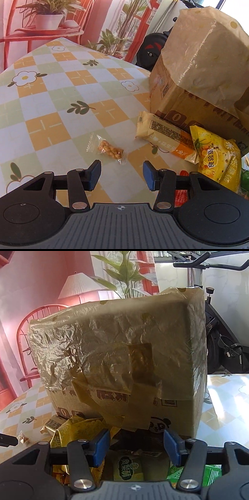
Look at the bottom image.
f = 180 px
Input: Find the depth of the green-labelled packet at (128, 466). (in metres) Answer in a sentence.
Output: From the lens, the green-labelled packet at (128, 466) is about 0.23m away.
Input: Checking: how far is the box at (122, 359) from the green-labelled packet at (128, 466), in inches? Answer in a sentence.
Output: The Euclidean distance from the box at (122, 359) to the green-labelled packet at (128, 466) measures 6in.
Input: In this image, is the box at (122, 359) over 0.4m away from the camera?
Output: No.
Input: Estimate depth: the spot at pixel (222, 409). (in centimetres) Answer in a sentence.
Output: From the lens, the spot at pixel (222, 409) is about 31cm away.
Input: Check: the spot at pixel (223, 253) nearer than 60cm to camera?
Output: No.
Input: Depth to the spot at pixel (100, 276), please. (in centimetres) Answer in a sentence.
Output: The spot at pixel (100, 276) appears at a camera distance of 89cm.
